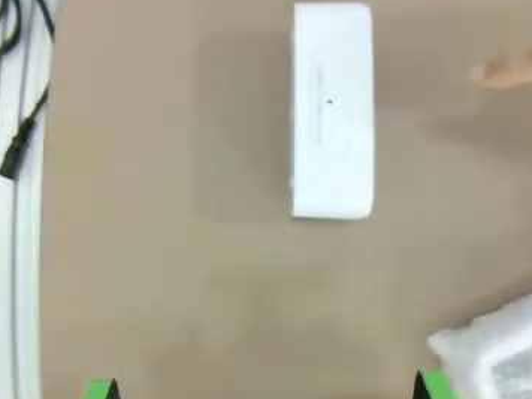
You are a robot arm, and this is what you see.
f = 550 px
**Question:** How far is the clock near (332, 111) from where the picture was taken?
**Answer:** About 31.1 centimeters

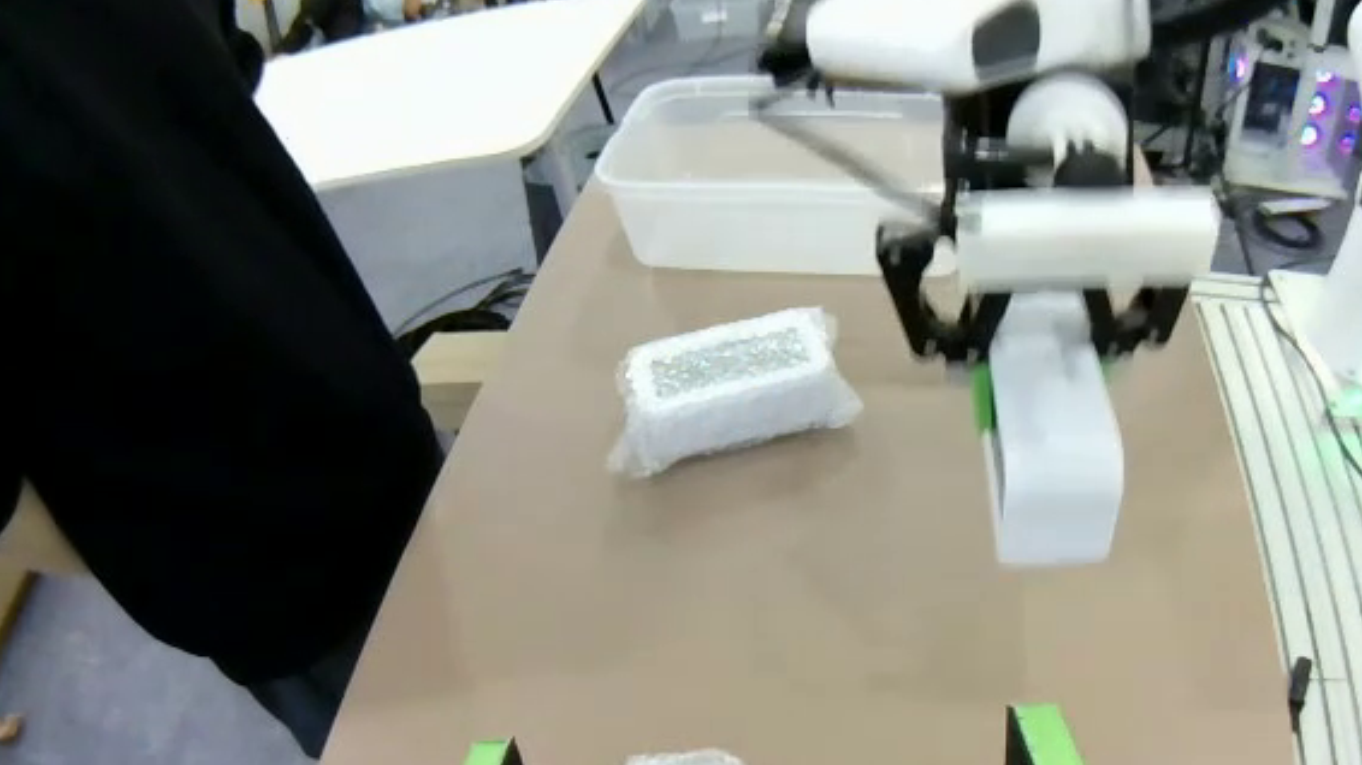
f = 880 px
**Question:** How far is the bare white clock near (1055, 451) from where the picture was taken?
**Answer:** About 32.5 centimeters

